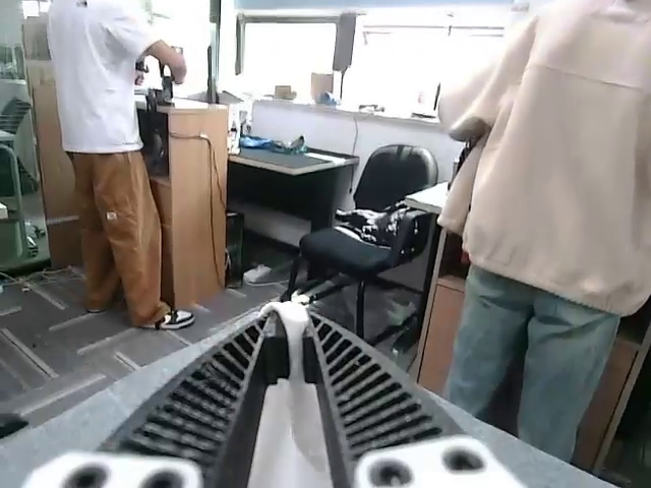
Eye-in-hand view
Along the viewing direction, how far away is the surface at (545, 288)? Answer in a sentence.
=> I'd say 0.93 meters.
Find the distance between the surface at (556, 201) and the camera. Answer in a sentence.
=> I'd say 0.88 meters.
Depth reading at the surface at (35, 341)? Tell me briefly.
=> Looks like 1.95 meters.
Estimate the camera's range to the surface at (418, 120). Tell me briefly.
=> Maybe 2.31 meters.
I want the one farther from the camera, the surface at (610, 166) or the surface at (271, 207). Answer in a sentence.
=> That's the surface at (271, 207).
